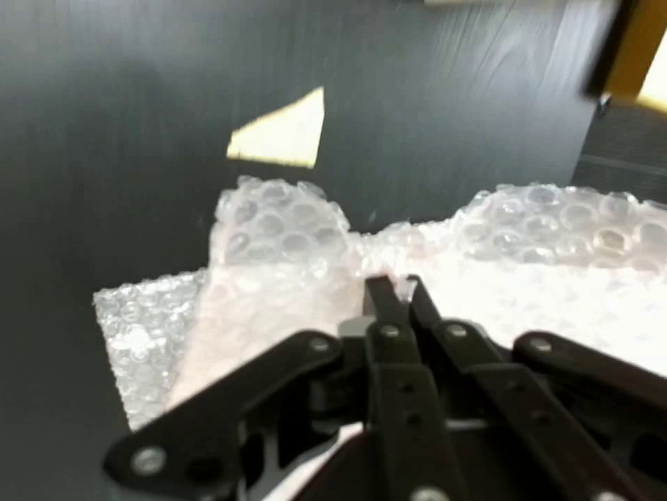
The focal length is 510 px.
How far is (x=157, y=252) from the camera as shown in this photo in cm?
27.3

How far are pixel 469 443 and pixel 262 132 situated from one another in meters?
0.21

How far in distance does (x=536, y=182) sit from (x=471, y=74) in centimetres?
8.9

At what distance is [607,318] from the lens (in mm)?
195

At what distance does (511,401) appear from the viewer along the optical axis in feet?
0.31

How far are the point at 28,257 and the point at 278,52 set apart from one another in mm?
165

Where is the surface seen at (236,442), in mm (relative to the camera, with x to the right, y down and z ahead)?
(-17, 35, 91)

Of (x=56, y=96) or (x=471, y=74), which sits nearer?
(x=56, y=96)

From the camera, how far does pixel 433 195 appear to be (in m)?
0.32

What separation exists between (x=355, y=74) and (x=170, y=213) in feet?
0.41

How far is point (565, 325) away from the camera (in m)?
0.19

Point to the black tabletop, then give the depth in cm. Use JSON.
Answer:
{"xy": [10, 181], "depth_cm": 23.7}

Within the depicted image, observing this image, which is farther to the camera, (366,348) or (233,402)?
(366,348)

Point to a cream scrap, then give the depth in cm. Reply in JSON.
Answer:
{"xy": [283, 133], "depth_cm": 27.4}

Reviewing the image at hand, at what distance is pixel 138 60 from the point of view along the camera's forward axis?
23.9 cm

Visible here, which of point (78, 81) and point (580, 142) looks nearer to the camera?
point (78, 81)

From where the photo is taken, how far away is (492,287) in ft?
0.61

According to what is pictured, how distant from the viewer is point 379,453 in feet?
0.27

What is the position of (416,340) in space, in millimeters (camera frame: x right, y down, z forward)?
(21, 23, 133)
